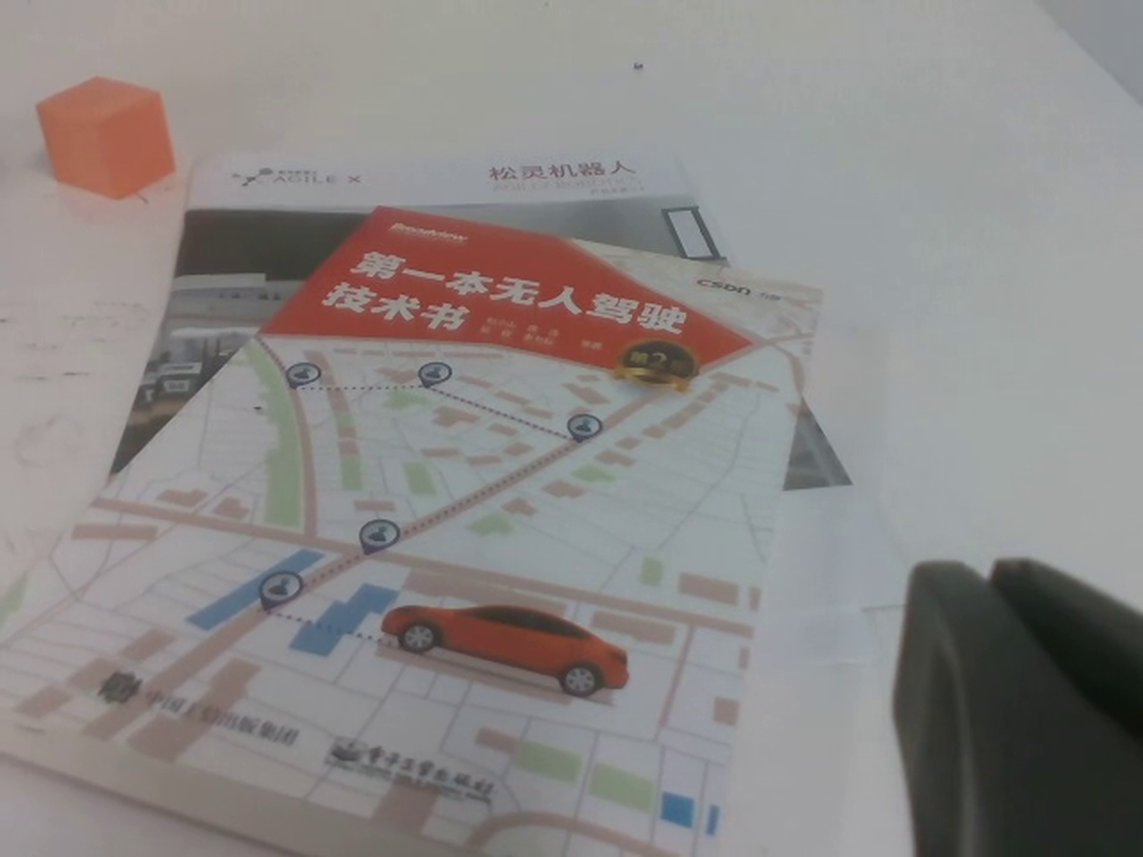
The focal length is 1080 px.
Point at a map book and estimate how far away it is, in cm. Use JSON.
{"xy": [467, 518], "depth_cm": 30.1}
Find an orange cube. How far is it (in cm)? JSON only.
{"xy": [108, 134], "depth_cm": 44.8}
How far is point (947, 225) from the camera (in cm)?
46.4
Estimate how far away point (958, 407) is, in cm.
36.4
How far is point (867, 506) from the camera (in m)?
0.32
